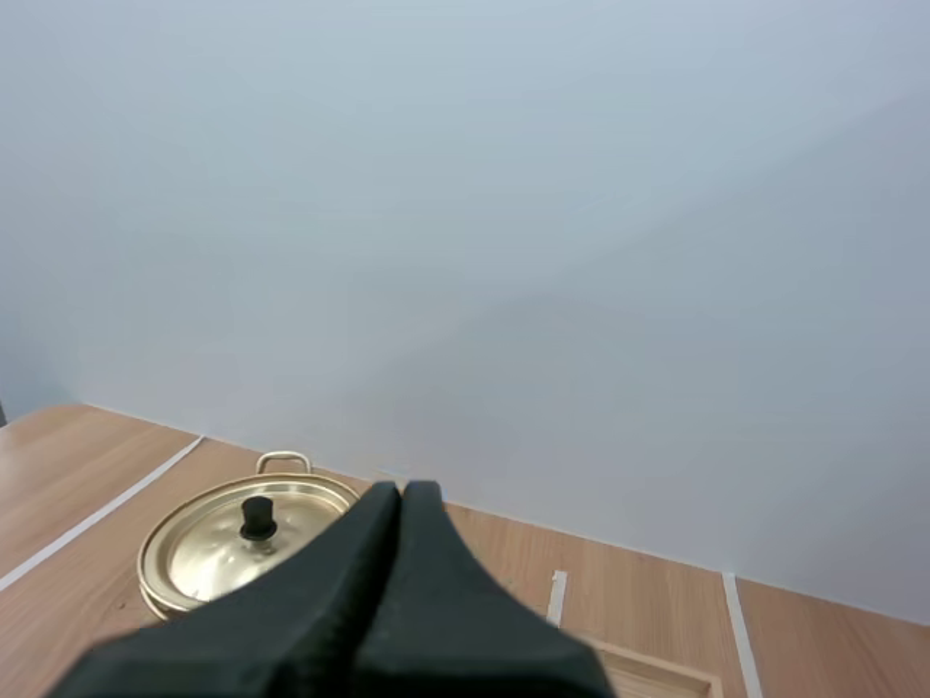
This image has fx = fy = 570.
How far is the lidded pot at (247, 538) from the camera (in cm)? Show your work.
Actual size ~ 16.5 cm
Opposite edges: (140, 588), (325, 477)
Size in the image = sqrt((325 - 140)**2 + (588 - 477)**2) = 216 px
Distance = focal length * actual size / size in the image = 570 * 16.5 / 216 = 43.5 cm
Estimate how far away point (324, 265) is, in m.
0.561
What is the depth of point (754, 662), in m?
0.472
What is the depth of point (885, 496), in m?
0.498
